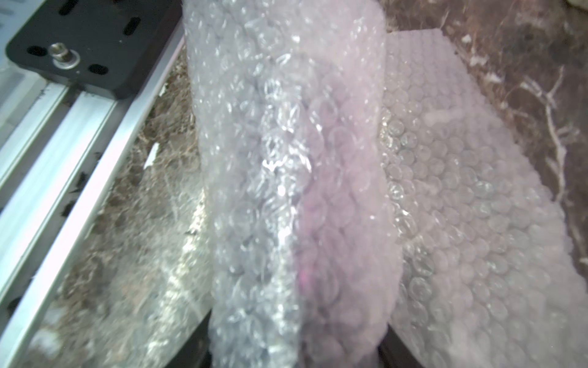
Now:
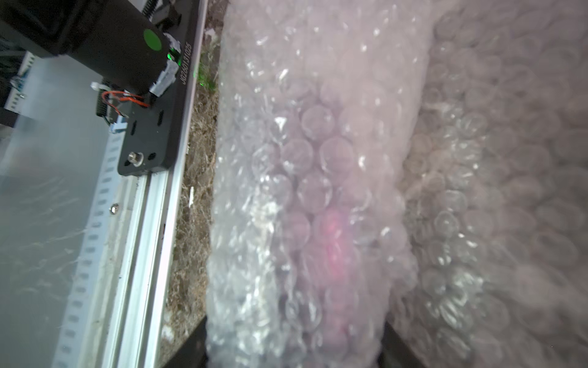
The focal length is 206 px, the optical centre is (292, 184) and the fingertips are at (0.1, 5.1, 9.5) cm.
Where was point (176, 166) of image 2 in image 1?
[136, 103]
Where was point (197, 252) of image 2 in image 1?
[142, 234]
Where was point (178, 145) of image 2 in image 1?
[147, 78]
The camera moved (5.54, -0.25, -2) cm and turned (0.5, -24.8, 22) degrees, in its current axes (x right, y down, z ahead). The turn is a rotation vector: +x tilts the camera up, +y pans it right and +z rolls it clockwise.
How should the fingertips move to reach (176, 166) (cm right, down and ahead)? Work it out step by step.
Match in image 1: (136, 103)
Lens distortion: small
Corrected for the turn = (136, 103) rotated by (-0.5, 24.8, -22) degrees = (232, 157)
Shift in x = 232 - 176 = 56 px
Pixels from centre = 232 - 292 = -60 px
Depth = (focal length · move right - pixels from centre · move ahead) / shift = (206 · 5.54 - (-60) · (-2)) / 56 = (1141.24 - 120) / 56 = 1021.24 / 56 = 18.2 cm
Right of the camera = (x - centre x) · depth / focal length = (176 - 292) · 18.2 / 206 = -10.2 cm
Down from the camera = (y - centre y) · depth / focal length = (166 - 184) · 18.2 / 206 = -1.6 cm
From the fingertips = (right, down, depth) - fingertips = (-10.2, -1.6, 18.2) - (0.1, 5.1, 9.5) = (-10.3, -6.7, 8.7) cm
Would the fingertips close on that exact spot? no
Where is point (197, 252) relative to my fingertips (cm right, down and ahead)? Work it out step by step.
Match in image 1: (142, 234)
Lens distortion: small
Corrected for the turn = (142, 234) rotated by (-0.5, 24.8, -22) degrees = (273, 257)
Shift in x = 273 - 197 = 76 px
Pixels from centre = 273 - 292 = -19 px
Depth = (focal length · move right - pixels from centre · move ahead) / shift = (206 · 5.54 - (-19) · (-2)) / 76 = (1141.24 - 38) / 76 = 1103.24 / 76 = 14.5 cm
Right of the camera ≈ -6.7 cm
Down from the camera ≈ 4.4 cm
From the fingertips = (right, down, depth) - fingertips = (-6.7, 4.4, 14.5) - (0.1, 5.1, 9.5) = (-6.8, -0.7, 5.0) cm
Would the fingertips close on that exact spot? no
